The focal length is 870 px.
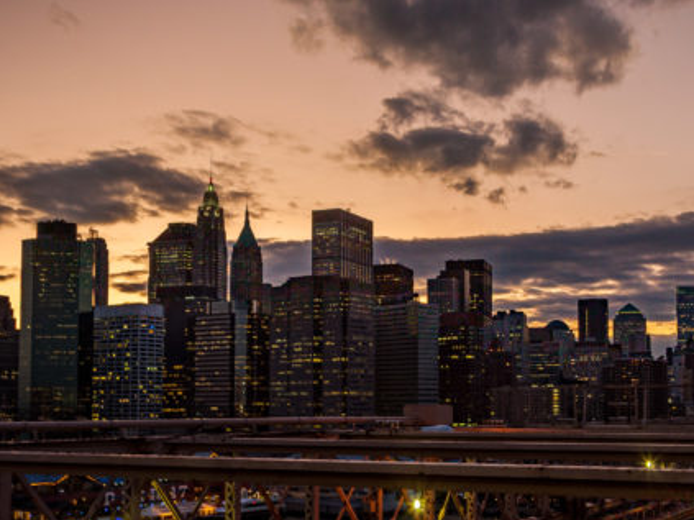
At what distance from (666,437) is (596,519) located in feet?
36.0

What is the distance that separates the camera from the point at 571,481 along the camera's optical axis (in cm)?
860

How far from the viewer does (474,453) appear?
13.3 metres

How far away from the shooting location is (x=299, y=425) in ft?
73.4

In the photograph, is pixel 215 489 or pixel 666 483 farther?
pixel 215 489

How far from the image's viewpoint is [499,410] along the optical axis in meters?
44.7

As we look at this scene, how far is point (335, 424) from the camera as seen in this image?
71.4 feet

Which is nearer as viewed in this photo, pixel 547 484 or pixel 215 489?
pixel 547 484

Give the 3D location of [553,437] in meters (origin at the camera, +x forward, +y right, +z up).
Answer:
(16.23, 3.94, -3.39)

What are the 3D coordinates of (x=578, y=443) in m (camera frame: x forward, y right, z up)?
(13.81, 3.77, -3.00)

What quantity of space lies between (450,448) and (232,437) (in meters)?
5.62

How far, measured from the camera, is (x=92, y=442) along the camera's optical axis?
14589 millimetres

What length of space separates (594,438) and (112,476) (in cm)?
897

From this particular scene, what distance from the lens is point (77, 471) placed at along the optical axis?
1072 cm

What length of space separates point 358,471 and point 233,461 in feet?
4.77

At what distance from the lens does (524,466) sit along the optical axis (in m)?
9.04

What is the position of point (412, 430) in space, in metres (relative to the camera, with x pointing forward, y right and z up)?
(23.93, 1.82, -4.75)

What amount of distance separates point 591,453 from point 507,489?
167 inches

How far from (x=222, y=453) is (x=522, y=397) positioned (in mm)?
27015

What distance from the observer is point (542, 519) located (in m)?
22.8
